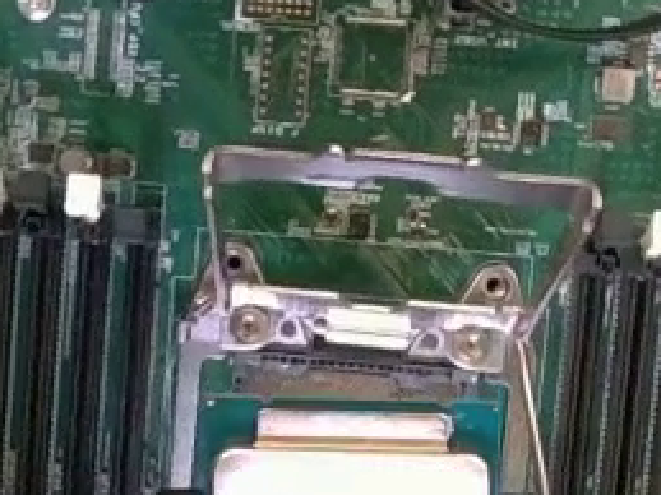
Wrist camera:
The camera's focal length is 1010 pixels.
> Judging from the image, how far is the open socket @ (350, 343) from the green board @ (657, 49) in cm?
8.9
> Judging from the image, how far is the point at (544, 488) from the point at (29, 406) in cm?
11.1
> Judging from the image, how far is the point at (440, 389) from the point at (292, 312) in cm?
3.5
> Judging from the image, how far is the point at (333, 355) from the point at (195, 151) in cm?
5.3
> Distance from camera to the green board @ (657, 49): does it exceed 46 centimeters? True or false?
false
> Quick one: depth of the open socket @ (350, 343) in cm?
21.2
